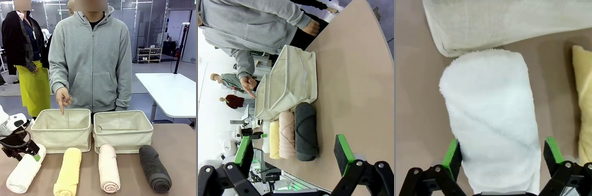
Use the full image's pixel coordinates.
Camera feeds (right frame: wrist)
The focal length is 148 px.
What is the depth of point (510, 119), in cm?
11.6
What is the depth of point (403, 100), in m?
0.152
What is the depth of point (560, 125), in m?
0.228
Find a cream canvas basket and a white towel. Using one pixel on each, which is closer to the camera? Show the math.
Cream canvas basket: at (525, 21), depth ~ 8.8 cm
White towel: at (493, 122), depth ~ 11.3 cm
Compare the depths: 8.8 < 11.3
Closer: cream canvas basket
